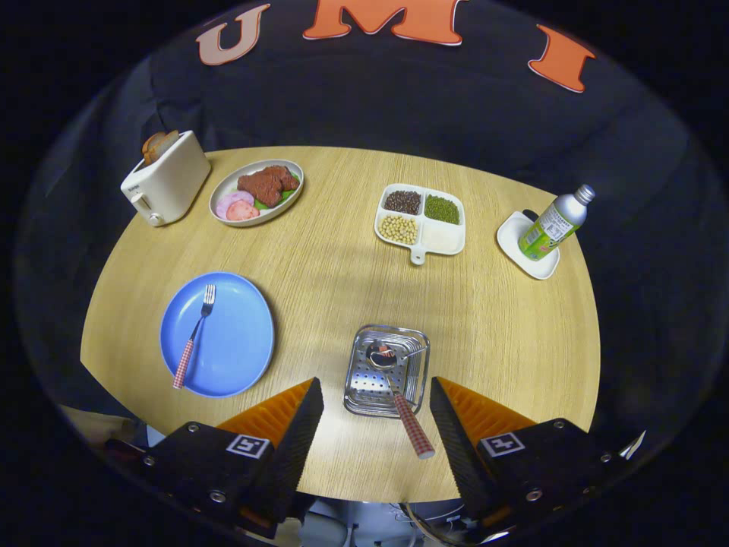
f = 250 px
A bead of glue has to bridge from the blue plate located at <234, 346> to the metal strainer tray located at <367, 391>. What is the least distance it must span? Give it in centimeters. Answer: 10.4 centimeters
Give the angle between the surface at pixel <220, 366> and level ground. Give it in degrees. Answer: 2 deg
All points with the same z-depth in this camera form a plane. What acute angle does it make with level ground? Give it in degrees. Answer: 27 deg
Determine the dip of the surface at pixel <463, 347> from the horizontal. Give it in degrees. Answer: 0 deg
